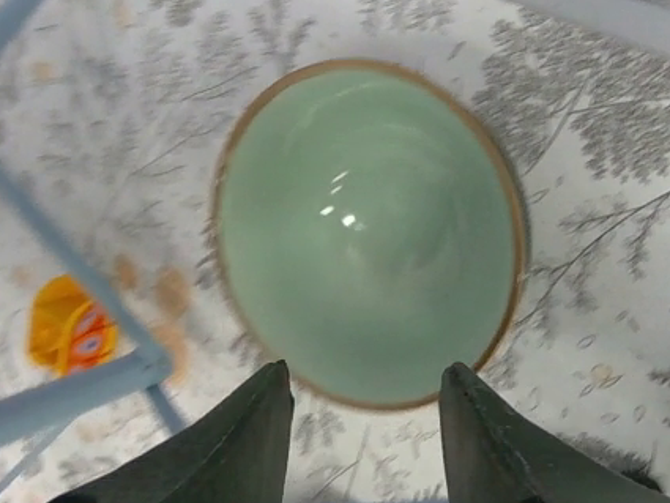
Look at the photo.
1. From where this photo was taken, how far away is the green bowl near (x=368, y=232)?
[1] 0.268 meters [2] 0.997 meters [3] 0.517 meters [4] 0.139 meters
1
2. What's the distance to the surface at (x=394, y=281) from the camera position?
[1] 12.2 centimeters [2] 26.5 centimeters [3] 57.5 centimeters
2
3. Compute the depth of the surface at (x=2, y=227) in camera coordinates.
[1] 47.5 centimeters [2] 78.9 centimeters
1
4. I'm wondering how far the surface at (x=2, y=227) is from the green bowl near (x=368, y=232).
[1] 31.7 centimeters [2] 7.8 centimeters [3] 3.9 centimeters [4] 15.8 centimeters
1
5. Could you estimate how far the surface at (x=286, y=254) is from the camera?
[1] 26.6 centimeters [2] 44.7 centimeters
1
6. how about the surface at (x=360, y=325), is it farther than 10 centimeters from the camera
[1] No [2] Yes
2
